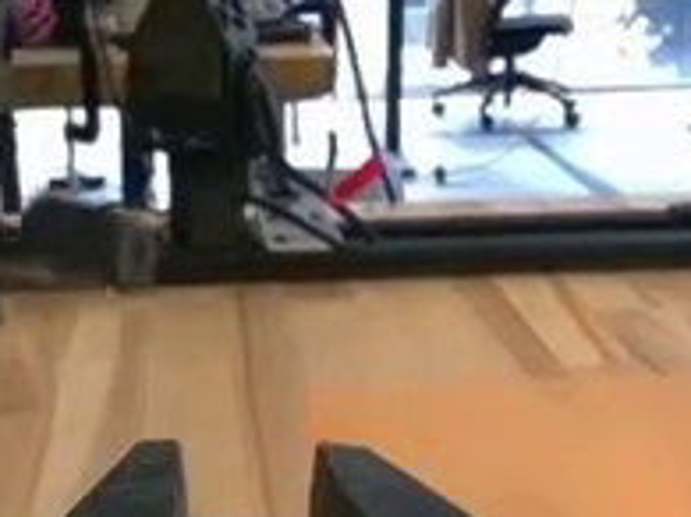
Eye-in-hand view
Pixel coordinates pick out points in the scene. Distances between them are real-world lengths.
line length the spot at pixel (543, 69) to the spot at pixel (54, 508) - 4.19 m.
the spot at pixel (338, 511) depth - 0.10 m.
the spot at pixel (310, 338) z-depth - 0.66 m.
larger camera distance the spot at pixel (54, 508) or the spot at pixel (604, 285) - The spot at pixel (604, 285).
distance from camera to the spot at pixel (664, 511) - 0.46 m.
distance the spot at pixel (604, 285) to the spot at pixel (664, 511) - 0.31 m.
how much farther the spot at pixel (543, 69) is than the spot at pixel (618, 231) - 3.68 m.
